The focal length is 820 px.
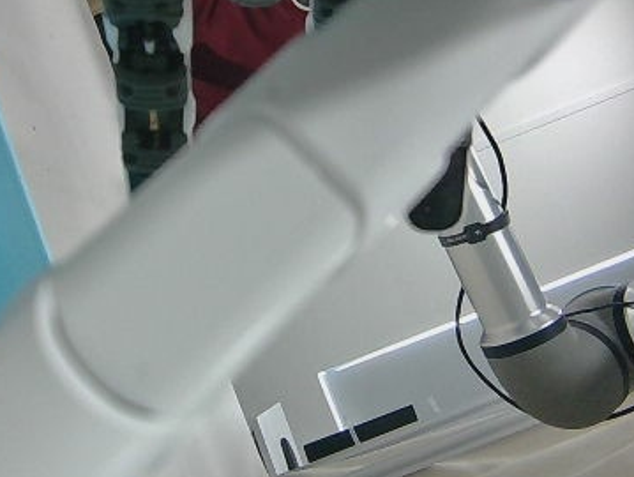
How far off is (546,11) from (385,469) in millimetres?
1269

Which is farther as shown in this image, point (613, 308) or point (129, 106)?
point (613, 308)

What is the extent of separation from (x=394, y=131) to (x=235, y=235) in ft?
0.053

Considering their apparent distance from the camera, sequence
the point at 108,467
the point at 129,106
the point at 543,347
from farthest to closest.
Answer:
the point at 543,347
the point at 129,106
the point at 108,467

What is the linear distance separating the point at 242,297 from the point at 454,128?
0.080 ft

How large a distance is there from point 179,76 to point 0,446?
4.54 inches

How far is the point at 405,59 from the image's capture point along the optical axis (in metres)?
0.070

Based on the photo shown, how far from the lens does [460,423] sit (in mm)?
1309

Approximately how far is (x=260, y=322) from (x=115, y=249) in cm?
1.4

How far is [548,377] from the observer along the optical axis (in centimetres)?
79.2

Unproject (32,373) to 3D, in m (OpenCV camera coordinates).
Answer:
(-0.023, 0.011, 0.065)

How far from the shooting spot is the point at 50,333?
0.066 metres

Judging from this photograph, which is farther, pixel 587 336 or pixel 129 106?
pixel 587 336

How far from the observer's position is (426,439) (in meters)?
1.299

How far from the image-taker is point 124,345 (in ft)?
0.218

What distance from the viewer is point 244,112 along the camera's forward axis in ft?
0.230

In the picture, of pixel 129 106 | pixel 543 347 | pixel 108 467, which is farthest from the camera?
pixel 543 347

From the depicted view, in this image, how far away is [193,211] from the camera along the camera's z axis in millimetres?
68

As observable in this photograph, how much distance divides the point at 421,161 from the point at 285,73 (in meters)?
0.014

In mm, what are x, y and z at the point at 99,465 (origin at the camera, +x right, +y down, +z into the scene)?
(-17, 18, 65)

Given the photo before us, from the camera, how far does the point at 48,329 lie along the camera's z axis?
6.6cm

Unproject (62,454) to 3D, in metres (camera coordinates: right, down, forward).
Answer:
(-0.020, 0.017, 0.064)
